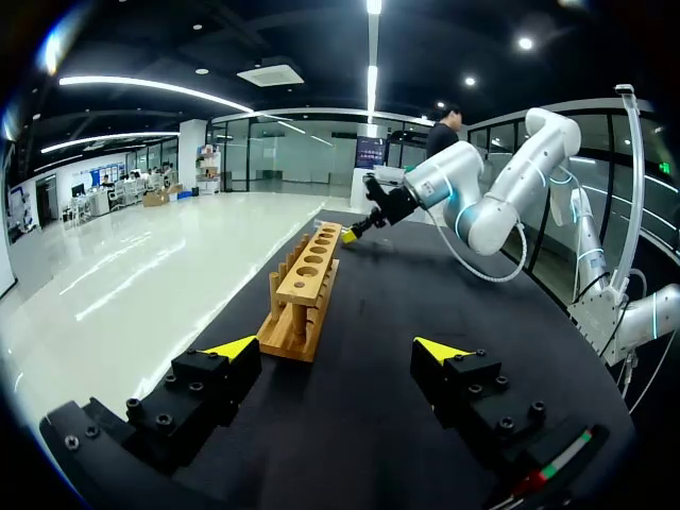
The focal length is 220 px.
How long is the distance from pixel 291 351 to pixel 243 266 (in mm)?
2174

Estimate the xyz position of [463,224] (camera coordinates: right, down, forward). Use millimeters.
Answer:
(255, -74, 428)

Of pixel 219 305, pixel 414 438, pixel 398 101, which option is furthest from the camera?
pixel 398 101

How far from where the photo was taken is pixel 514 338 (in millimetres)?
258

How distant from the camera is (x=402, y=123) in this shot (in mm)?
5087

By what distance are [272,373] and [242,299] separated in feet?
0.499

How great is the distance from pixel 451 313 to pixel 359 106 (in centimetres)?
578.0

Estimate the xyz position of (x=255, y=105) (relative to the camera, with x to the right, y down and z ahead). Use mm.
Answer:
(-2330, -4009, 4491)

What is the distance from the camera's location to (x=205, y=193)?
5.623 metres

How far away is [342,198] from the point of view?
18.100ft

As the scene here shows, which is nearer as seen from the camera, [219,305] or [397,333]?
[397,333]

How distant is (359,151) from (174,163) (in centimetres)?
591.9

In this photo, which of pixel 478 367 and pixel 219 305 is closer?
pixel 478 367

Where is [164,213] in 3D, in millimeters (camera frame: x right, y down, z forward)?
(-4138, -1059, 3811)

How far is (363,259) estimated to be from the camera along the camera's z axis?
1.641 feet

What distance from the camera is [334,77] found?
10.570ft

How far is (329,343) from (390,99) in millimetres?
5246

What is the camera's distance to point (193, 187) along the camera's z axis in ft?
17.866

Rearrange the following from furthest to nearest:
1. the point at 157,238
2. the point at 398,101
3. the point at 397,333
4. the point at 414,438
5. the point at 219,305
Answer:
the point at 398,101, the point at 157,238, the point at 219,305, the point at 397,333, the point at 414,438

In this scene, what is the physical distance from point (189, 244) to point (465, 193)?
312.6 cm

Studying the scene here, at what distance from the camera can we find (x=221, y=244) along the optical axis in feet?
8.452

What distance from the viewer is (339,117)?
203.70 inches
